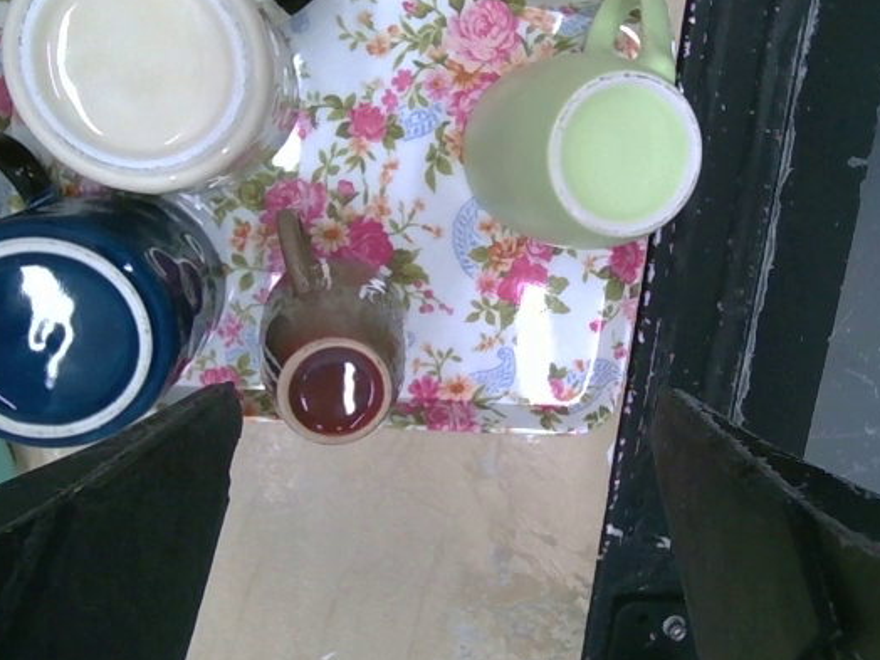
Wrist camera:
Which direction should the gripper move sideways to give the floral tray at (427, 26) a wide berth?
Answer:
Right.
With the gripper fixed, is moving the small brown cup to the right what it would take to align them? Write 1 for yes and 0 for no.
Answer:
1
gripper needs to avoid the green mug at (585, 133) — move left or right?
Answer:
Left.
Look at the floral tray at (427, 26): is the dark blue mug at (71, 298) to its left or its right in the photo?
Answer:
Left.
Which side is the floral tray at (427, 26) on compared to the cream mug at (150, 66) in the image, right or left?
Answer:
Right.
